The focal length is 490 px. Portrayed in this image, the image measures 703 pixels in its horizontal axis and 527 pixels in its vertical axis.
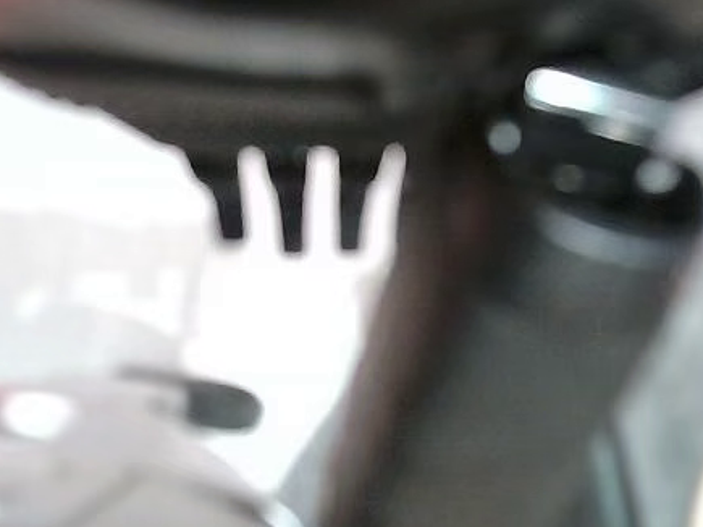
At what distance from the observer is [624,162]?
0.06m

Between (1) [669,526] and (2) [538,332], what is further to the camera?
(1) [669,526]

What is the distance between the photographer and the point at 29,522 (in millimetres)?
99

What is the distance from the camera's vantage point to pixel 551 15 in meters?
0.05

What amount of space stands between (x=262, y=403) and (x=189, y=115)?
0.56m

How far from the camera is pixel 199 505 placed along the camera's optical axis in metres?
0.10

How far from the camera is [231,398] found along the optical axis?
0.57 metres

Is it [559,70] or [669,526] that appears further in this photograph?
[669,526]

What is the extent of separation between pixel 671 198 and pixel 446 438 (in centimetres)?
4.0

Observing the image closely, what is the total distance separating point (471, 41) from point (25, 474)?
0.16m

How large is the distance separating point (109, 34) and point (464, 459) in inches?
2.62

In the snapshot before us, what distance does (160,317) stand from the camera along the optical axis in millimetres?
561

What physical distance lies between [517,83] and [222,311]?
0.56 m

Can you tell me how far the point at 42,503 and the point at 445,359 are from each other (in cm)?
10.6

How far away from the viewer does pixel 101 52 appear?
4.7cm

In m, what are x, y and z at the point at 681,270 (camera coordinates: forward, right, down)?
(0.052, 0.034, 0.001)

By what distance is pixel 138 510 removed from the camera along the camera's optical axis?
3.94 inches

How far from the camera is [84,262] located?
1.811 feet

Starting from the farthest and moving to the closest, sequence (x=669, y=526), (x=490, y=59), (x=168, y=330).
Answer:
(x=168, y=330) → (x=669, y=526) → (x=490, y=59)

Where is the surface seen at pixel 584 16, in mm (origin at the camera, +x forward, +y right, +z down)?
(46, 20, -21)

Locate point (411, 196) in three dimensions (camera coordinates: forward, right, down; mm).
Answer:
(69, 8, -9)

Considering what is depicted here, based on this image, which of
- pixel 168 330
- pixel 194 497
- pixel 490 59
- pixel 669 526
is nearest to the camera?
pixel 490 59

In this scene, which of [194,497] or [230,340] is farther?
[230,340]
